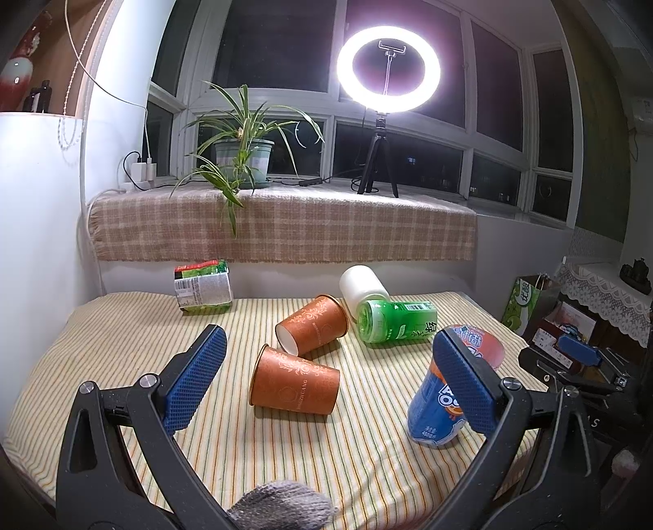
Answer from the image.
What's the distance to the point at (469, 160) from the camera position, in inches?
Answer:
52 inches
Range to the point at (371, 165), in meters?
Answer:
0.57 meters
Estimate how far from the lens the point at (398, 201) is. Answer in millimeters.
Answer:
521 millimeters
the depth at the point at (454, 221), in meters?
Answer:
0.55 meters
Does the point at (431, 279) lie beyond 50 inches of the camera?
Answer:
No
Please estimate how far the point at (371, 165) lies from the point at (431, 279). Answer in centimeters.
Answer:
32 centimeters
